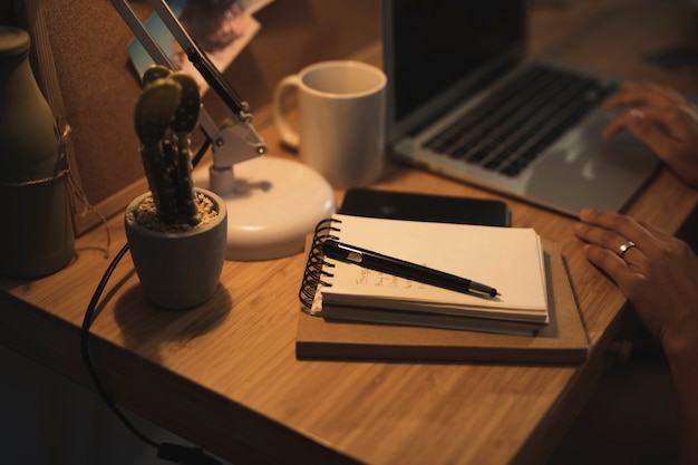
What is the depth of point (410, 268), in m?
0.776
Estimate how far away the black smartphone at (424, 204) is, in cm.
94.9
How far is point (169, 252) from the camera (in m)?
0.755
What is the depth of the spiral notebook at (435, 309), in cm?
73.4
